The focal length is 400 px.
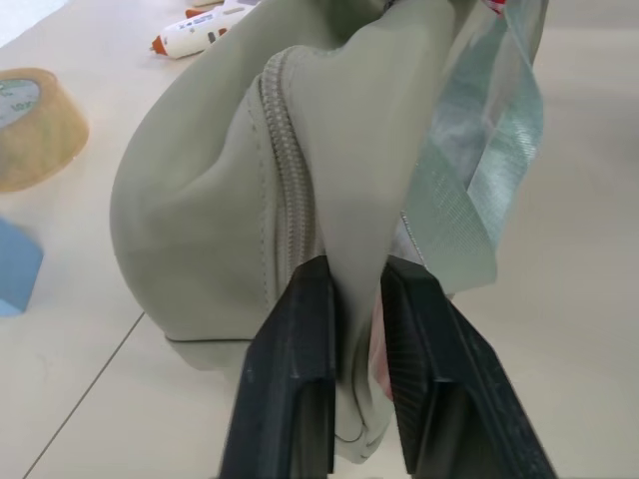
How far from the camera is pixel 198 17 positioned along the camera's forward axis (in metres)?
0.391

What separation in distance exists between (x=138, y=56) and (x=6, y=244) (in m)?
0.259

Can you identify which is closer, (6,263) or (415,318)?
(415,318)

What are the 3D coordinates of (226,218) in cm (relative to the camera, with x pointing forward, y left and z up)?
(10.2, 2.5, 0.6)

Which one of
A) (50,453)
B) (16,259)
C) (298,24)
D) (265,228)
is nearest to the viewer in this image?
(265,228)

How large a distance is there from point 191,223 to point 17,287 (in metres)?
0.217

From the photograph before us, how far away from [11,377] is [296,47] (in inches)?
9.92

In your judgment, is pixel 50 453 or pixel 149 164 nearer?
pixel 149 164

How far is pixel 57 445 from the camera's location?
202 millimetres

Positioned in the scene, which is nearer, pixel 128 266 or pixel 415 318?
pixel 415 318

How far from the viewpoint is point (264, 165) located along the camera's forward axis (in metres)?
0.093

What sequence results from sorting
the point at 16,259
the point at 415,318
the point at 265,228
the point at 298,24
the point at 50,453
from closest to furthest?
1. the point at 415,318
2. the point at 265,228
3. the point at 298,24
4. the point at 50,453
5. the point at 16,259

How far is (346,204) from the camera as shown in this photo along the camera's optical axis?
77 millimetres

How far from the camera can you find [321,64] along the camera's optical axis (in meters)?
0.088

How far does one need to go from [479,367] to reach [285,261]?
5.7cm

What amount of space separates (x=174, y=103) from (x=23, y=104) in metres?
0.293

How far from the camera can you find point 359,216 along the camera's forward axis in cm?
7.6

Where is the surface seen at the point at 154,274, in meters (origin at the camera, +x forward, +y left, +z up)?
(0.113, 0.049, -0.010)

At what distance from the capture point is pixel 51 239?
282mm

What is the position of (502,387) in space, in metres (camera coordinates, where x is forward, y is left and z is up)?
(0.060, -0.028, -0.023)

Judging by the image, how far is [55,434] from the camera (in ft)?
0.673

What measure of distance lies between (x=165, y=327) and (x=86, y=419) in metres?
0.130

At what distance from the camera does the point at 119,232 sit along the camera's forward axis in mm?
111
